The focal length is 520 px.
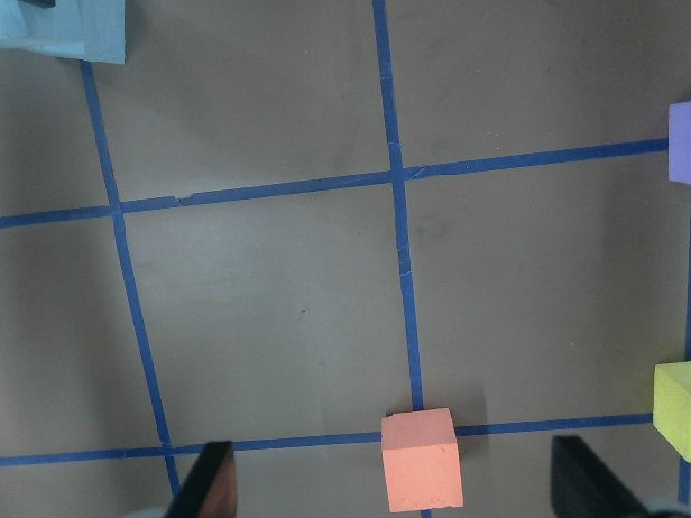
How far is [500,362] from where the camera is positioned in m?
0.46

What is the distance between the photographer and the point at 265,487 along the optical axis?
507 mm

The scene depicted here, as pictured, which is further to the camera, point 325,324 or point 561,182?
point 325,324

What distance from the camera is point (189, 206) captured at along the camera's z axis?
0.45m

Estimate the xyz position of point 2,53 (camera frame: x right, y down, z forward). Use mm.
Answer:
(-283, -170, 432)

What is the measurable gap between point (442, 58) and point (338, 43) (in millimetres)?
82

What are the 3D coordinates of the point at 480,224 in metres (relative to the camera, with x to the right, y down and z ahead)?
(0.112, -0.028, 0.431)

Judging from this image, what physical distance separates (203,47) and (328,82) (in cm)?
10.3

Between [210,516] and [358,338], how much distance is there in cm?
34.5

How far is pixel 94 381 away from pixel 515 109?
1.467 feet

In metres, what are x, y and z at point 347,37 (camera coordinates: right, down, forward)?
(0.001, -0.172, 0.407)

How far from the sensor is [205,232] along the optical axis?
1.485 ft

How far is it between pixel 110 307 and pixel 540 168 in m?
0.39

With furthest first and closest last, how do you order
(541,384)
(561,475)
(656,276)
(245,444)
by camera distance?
(245,444), (541,384), (656,276), (561,475)

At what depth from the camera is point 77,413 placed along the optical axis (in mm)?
505

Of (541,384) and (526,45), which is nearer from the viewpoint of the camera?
(526,45)

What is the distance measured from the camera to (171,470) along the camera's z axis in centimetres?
51.2

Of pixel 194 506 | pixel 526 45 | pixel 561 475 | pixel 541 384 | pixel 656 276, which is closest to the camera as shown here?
pixel 194 506

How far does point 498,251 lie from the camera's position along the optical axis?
435 millimetres

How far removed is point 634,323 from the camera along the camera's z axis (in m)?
0.44

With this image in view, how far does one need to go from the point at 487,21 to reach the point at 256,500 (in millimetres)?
475

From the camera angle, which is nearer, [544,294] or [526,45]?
[526,45]

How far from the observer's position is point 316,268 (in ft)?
1.48
